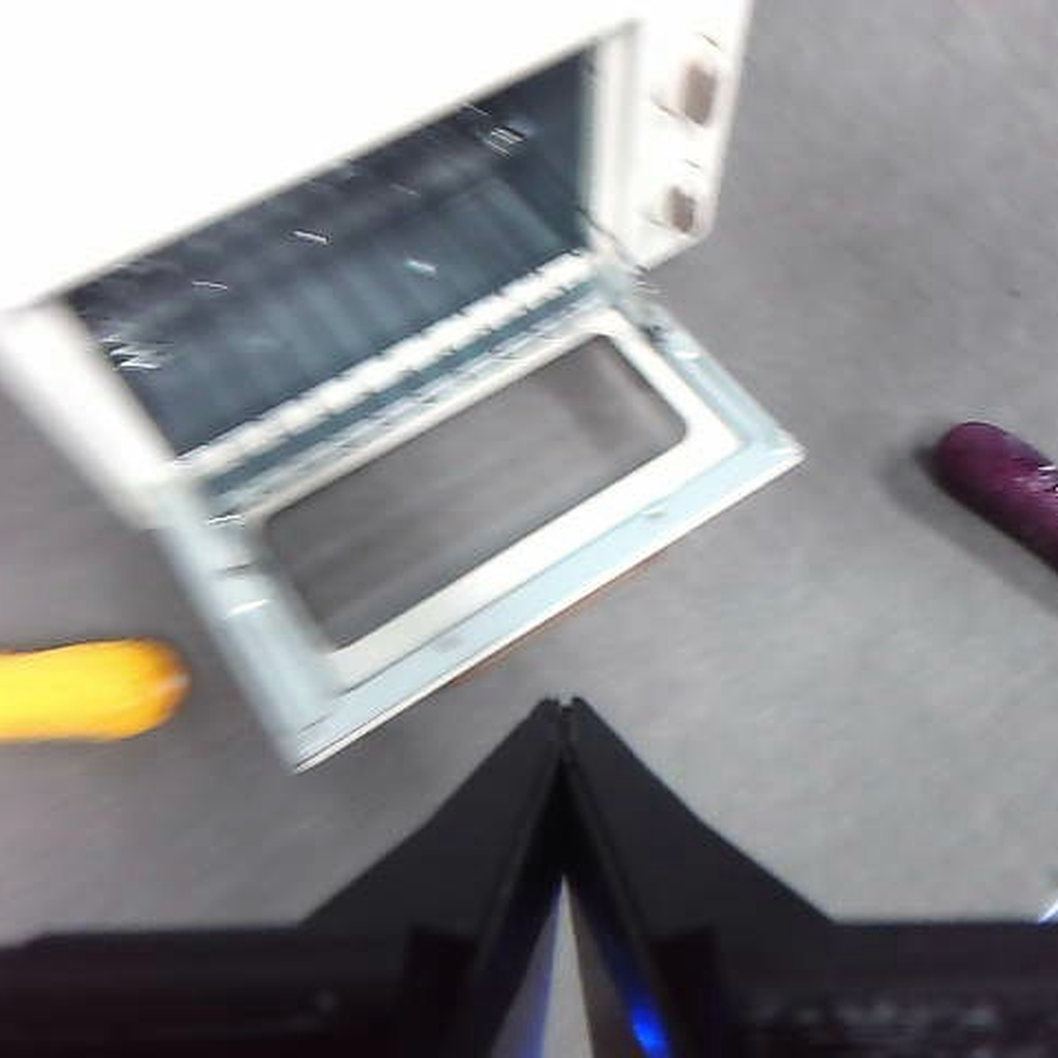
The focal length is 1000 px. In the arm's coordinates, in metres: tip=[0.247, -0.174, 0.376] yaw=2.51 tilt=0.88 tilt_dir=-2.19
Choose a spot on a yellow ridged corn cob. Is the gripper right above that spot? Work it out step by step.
Yellow ridged corn cob: at (115, 688)
Where the gripper would land: (577, 1014)
Error right in the image ≈ -0.213 m
Error up in the image ≈ 0.133 m
Image right, in the arm's axes = (cos(yaw), sin(yaw)) = (cos(2.51), sin(2.51)) = (-0.807, 0.590)
Image up, in the arm's axes = (-sin(yaw), cos(yaw)) = (-0.590, -0.807)
Move = error right × image right + error up × image up = -0.213 × (-0.807, 0.590) + 0.133 × (-0.590, -0.807) = (0.093, -0.233) m
Target = tip + move = (0.247, -0.174) + (0.093, -0.233) = (0.340, -0.407) m
Distance to move = √(0.093² + (-0.233)²) = 0.251 m
Lined up (within 0.02 m)? 0.251 ≥ 0.02, so no
